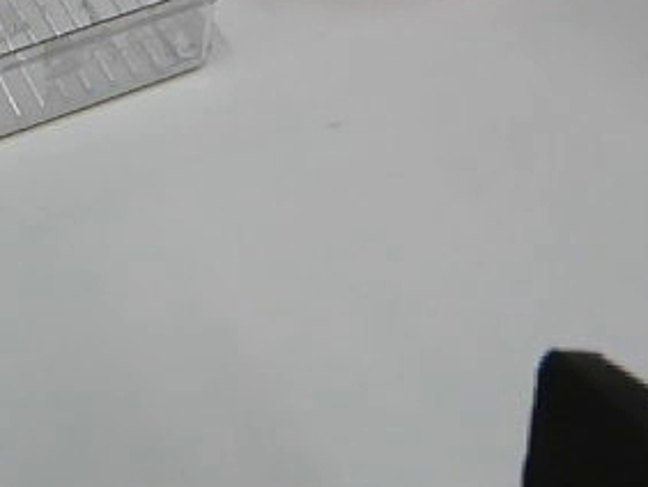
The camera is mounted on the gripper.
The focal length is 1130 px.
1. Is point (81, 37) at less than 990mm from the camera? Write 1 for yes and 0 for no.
1
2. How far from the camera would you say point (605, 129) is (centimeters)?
49.3cm
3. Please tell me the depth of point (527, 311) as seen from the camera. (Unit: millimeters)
437mm
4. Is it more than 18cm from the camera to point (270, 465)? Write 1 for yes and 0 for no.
1
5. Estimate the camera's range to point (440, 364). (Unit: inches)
16.5in
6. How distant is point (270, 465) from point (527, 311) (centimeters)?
11.4cm
